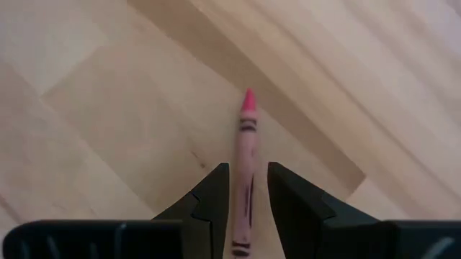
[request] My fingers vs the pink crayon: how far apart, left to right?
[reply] left: 1 mm
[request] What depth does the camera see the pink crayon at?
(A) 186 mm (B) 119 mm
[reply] B
